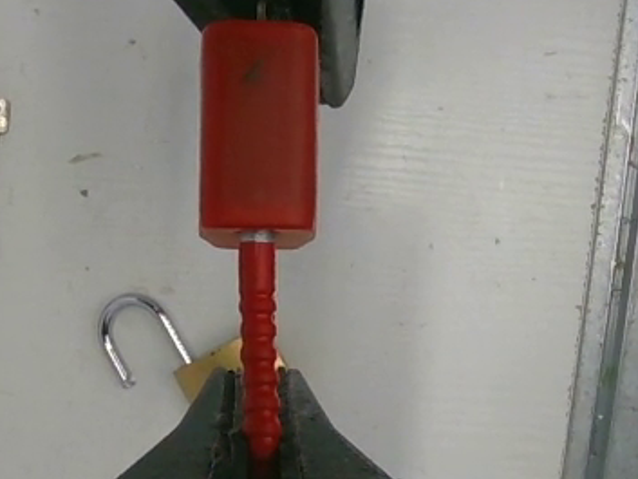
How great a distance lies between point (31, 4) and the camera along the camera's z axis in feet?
1.079

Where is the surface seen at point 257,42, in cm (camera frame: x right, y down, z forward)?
(-0.9, -2.9, 10.6)

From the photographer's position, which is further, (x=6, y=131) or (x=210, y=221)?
(x=6, y=131)

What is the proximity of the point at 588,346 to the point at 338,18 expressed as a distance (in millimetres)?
252

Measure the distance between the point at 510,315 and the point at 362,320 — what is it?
0.219ft

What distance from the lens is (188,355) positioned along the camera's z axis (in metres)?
0.327

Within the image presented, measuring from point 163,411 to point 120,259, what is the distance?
7.6 cm

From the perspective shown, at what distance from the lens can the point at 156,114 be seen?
12.92 inches

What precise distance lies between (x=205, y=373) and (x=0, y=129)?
150 millimetres

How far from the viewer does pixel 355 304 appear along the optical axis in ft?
1.075

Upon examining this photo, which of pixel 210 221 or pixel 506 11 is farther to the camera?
pixel 506 11

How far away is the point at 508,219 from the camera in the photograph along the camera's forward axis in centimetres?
32.5

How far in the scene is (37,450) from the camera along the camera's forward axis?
33.3cm

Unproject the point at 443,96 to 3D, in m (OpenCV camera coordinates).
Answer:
(0.055, -0.063, 0.325)

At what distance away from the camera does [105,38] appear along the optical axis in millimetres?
328

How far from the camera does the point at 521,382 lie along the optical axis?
32.7cm

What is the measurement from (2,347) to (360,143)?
19.8 centimetres

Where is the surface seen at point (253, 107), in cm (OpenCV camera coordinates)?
(-1.0, -1.9, 10.5)

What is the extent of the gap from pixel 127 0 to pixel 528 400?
10.20 inches

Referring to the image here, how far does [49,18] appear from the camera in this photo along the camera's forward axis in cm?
32.9
